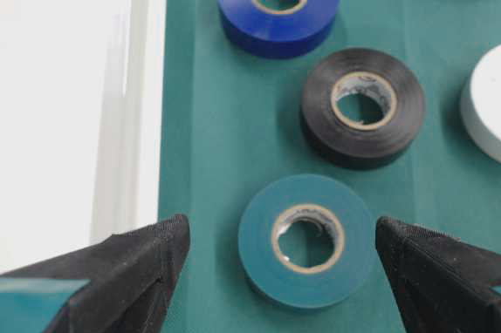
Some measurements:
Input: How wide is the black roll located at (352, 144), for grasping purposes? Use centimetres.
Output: I'd say 6.8 cm.
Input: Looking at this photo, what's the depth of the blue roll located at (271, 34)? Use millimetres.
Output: I'd say 325 mm.
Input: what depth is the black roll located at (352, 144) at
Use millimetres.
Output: Looks like 303 mm.
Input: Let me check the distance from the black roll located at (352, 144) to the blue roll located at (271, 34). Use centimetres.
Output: Close to 8.3 cm.
